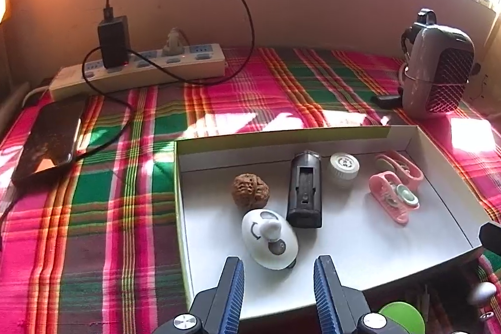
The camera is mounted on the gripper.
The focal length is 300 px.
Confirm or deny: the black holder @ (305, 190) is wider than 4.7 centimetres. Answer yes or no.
no

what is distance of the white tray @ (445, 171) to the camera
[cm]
25.2 centimetres

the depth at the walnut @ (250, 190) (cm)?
20.9 centimetres

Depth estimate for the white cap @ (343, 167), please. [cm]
24.5 centimetres

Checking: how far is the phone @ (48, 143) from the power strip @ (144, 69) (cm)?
16.2 centimetres

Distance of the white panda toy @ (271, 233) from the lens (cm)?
18.6 centimetres

